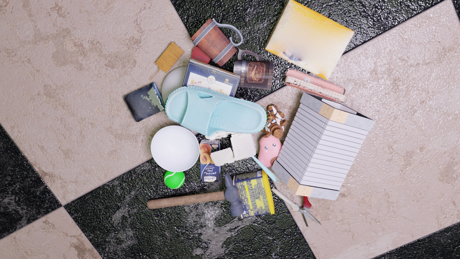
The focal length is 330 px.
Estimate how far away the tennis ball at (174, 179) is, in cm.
103.5
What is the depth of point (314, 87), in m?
0.92
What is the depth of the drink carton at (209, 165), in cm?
102.8
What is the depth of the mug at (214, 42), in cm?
91.4
